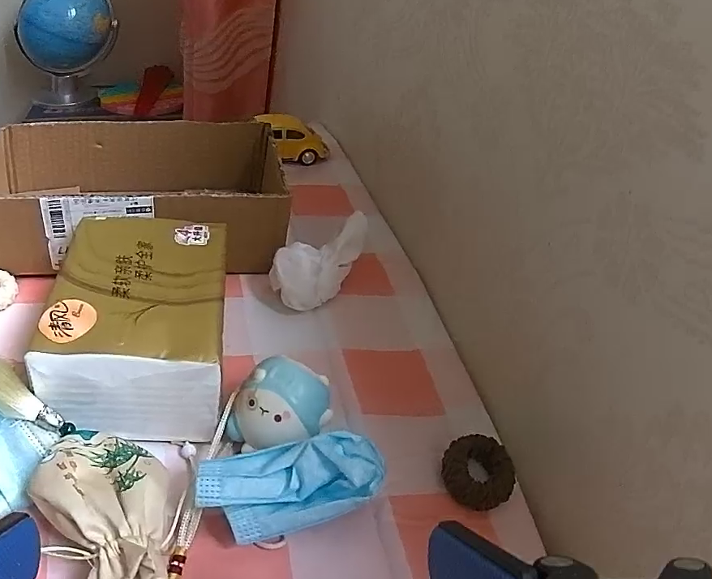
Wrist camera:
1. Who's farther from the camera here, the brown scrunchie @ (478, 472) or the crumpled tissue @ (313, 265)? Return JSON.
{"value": "crumpled tissue"}
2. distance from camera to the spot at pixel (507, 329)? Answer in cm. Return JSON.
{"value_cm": 36.6}
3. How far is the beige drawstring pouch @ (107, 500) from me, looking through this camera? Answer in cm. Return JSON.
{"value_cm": 22.7}
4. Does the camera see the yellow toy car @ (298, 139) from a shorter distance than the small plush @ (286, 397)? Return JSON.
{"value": false}
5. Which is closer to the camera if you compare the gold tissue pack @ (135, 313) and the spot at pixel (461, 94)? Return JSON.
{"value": "gold tissue pack @ (135, 313)"}
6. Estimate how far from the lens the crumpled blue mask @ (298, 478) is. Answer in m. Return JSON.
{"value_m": 0.258}
